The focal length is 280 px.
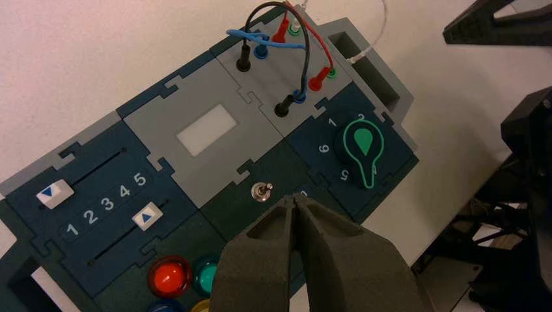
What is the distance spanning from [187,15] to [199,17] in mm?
15

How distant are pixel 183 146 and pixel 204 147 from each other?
0.059 ft

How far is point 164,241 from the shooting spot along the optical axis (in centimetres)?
23.1

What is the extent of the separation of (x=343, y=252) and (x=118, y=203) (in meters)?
0.210

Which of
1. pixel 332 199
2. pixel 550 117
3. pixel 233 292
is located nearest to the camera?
pixel 233 292

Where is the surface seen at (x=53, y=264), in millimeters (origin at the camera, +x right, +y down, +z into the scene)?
(-168, 82, 211)

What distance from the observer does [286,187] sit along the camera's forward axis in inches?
10.33

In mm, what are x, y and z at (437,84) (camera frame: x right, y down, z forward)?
(247, -110, 425)

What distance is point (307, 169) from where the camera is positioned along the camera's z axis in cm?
27.1

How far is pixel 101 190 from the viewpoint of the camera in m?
0.227

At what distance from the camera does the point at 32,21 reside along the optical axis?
0.309 metres

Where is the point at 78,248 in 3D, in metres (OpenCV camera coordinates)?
(-0.152, 0.071, 0.216)

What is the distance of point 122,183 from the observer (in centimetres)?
23.2

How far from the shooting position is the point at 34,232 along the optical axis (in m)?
0.212

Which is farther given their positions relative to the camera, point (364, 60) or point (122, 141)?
point (364, 60)

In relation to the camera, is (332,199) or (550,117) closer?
(332,199)

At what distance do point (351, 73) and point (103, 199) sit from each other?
26.2 cm

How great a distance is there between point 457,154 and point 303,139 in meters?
0.258

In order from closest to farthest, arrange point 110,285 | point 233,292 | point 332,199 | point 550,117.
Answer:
point 233,292
point 110,285
point 332,199
point 550,117

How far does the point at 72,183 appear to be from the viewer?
0.223 m

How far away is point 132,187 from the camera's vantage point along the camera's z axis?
0.764 ft

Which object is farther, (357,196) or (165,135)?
(357,196)
